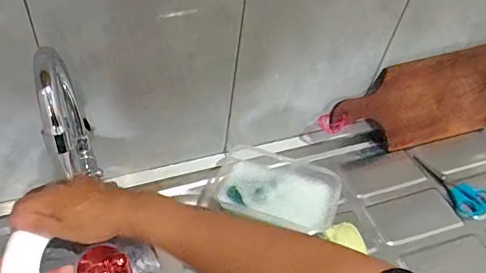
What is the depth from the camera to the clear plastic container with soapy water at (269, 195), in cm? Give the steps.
Edges: (209, 179), (336, 213)
Real size across the line of sight ~ 20.0 cm
Apparent size = sqrt((336 - 209)**2 + (213 - 179)**2) = 131 px
Focal length ~ 430 px
Depth = focal length * real size / apparent size = 430 * 20.0 / 131 = 65.6 cm
